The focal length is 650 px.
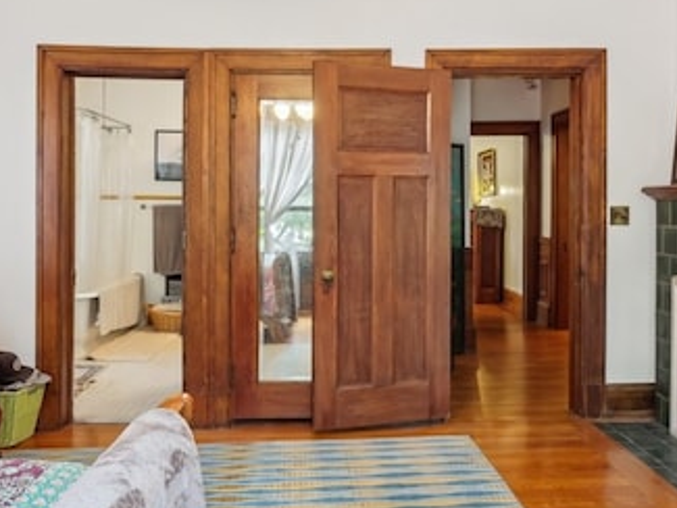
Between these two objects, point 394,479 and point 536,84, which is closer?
point 394,479

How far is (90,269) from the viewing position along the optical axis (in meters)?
5.78

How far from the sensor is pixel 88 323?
5.81 metres

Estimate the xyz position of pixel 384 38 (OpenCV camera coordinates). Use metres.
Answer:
(0.27, -1.25, 3.69)

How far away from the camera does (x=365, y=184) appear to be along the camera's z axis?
355cm

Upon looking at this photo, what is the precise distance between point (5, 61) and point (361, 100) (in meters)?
2.00

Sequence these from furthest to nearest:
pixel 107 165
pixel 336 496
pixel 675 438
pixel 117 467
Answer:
pixel 107 165
pixel 675 438
pixel 336 496
pixel 117 467

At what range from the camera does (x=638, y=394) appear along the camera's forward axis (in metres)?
3.84

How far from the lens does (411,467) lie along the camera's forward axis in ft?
10.2

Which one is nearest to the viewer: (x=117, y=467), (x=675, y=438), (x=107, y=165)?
(x=117, y=467)

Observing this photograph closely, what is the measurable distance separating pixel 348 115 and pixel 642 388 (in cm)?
233

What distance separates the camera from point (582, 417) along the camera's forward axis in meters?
3.85

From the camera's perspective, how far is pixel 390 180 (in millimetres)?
3582

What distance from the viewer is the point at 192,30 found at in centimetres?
365

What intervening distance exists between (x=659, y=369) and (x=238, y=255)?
98.3 inches

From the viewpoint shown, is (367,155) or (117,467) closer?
(117,467)

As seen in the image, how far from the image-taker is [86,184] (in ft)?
18.8

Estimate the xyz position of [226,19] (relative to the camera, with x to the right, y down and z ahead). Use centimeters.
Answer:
(-64, -134, 365)

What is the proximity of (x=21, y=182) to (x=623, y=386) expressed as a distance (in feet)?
11.9

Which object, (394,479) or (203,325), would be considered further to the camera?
(203,325)

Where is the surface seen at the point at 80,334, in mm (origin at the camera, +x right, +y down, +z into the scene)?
(-2210, 674, 5692)

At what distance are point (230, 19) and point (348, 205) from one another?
4.16 feet

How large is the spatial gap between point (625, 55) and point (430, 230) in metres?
1.55
